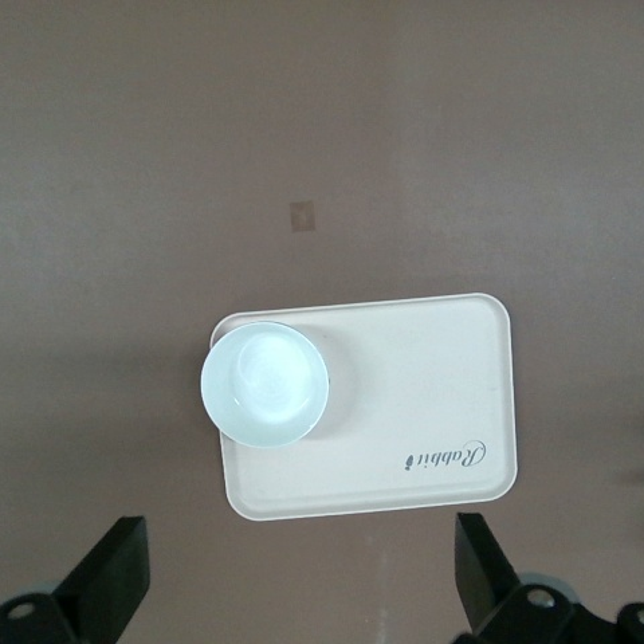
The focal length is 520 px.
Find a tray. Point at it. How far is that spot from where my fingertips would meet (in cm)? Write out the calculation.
Where the fingertips would meet: at (304, 524), depth ≈ 16.4 cm
Tray: at (415, 432), depth ≈ 54.9 cm
Forward = object depth - fingertip depth = 54.9 - 16.4 = 38.5 cm
Right of the fingertips ≈ 9.3 cm
Down from the fingertips ≈ 4.8 cm
Straight-line distance = √(forward² + right² + down²) = √(38.5² + 9.3² + 4.8²) = 39.9 cm
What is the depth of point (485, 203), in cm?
52.9
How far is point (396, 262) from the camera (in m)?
0.534
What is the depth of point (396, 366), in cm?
54.3
